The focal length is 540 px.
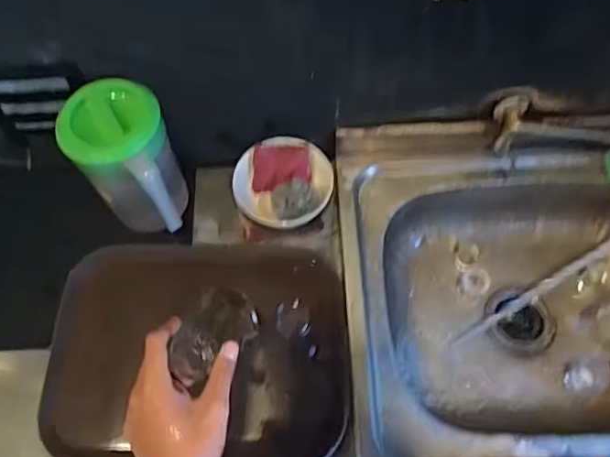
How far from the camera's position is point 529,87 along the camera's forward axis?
0.765 meters

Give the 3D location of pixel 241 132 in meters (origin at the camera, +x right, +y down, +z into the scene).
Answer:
(-0.100, -0.151, 0.837)

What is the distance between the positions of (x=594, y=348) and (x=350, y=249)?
419mm

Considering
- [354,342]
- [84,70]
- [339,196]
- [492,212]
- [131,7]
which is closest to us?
[131,7]

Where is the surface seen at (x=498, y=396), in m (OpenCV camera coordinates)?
(0.296, 0.256, 0.846)

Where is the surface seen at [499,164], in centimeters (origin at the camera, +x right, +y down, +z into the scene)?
(30.7, -10.2, 85.6)

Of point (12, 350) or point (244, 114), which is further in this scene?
point (12, 350)

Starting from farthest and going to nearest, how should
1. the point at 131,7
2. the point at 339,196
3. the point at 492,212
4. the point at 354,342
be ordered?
1. the point at 492,212
2. the point at 339,196
3. the point at 354,342
4. the point at 131,7

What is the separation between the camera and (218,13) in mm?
607

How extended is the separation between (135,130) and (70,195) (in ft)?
1.161

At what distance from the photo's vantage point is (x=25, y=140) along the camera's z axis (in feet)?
2.745

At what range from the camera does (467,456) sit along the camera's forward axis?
27.17 inches

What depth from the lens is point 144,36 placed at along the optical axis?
642 mm

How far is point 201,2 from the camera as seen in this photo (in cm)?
59.1

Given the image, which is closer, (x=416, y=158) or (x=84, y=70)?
(x=84, y=70)

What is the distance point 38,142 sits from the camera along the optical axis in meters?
0.852

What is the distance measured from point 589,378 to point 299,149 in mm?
548

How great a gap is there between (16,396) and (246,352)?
0.430 metres

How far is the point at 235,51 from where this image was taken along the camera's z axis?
663 millimetres

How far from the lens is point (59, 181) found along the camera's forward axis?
91.2 cm

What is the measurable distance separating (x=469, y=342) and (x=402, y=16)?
51.2cm

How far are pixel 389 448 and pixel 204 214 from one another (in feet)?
1.473
